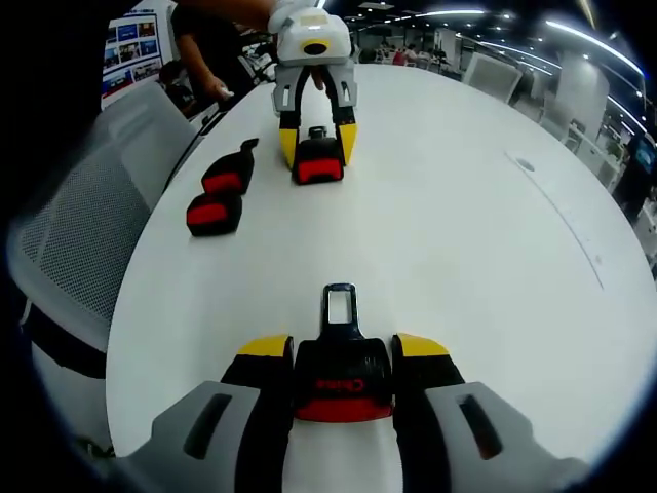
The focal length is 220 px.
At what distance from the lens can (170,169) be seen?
0.29 metres

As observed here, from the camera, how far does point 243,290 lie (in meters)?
0.15

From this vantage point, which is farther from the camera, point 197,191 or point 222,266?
point 197,191

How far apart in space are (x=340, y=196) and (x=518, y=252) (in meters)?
0.19

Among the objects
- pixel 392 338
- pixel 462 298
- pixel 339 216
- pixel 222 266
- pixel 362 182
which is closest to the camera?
pixel 392 338

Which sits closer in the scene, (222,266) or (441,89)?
(222,266)

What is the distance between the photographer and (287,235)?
180 millimetres

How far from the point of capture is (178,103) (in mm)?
1088

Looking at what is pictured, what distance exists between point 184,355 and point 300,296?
102 millimetres

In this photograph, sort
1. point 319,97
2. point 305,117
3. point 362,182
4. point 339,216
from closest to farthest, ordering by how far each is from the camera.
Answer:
point 339,216
point 362,182
point 305,117
point 319,97

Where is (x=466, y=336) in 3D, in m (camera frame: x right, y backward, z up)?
(0.089, -0.118, -0.065)

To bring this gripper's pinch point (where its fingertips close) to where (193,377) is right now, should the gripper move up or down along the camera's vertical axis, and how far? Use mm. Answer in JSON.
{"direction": "down", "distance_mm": 32}

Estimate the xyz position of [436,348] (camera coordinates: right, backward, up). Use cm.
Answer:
(4.6, -8.3, -4.9)

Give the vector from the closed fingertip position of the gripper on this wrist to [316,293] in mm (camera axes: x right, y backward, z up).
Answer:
(-17, -21, 26)

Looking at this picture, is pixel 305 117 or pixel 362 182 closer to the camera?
pixel 362 182

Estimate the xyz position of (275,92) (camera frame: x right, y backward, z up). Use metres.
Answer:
(-0.069, -0.199, 0.169)

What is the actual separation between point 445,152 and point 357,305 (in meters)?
0.26

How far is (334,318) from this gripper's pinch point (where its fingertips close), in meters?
0.01

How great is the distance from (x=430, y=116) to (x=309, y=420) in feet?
1.69

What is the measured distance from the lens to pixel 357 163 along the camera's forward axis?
9.78 inches

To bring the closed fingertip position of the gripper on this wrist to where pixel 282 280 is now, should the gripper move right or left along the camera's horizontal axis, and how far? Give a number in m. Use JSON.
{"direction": "left", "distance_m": 0.042}

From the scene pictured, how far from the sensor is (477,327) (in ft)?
0.40

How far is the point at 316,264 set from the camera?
0.528 ft

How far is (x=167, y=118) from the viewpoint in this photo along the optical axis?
270 mm

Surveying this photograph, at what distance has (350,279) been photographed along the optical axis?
152 mm

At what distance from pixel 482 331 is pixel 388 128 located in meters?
0.32

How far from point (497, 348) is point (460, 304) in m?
0.05
